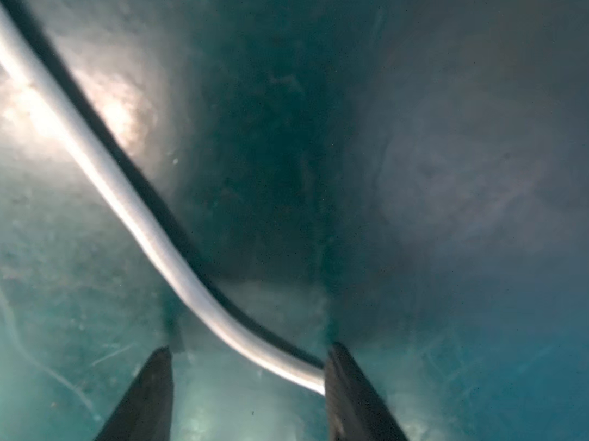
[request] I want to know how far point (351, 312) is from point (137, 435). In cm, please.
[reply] Looks like 5.4 centimeters.
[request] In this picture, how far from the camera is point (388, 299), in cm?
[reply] Approximately 9.7 centimeters.
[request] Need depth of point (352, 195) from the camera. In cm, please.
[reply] Approximately 7.6 centimeters.
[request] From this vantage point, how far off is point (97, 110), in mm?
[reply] Estimated at 59 millimeters.
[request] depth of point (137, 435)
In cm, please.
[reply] Roughly 7.7 centimeters.
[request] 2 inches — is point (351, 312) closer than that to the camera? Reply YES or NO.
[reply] NO
